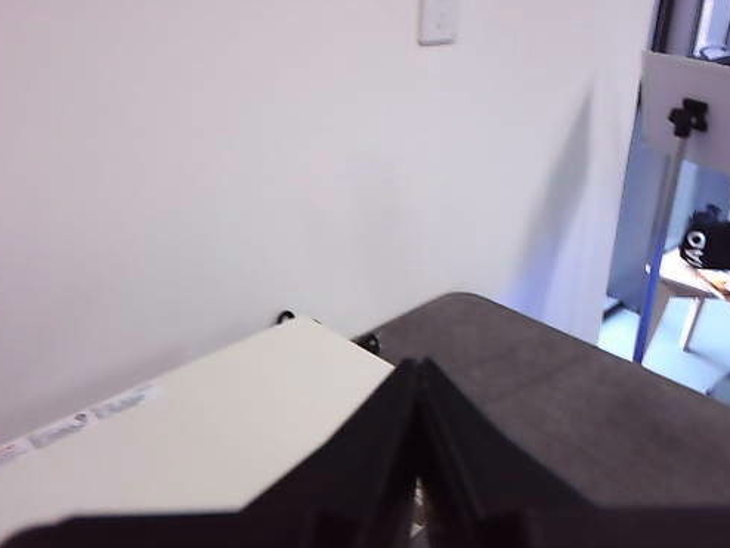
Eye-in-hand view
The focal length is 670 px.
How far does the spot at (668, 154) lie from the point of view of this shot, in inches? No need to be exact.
Close to 53 inches.
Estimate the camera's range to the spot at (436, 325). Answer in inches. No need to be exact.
It's about 46 inches away.
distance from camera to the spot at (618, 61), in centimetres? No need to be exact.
Estimated at 147 centimetres.
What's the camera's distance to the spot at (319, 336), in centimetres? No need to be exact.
I'd say 74 centimetres.
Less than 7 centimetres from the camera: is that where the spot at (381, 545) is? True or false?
false
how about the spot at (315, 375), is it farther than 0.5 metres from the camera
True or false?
true
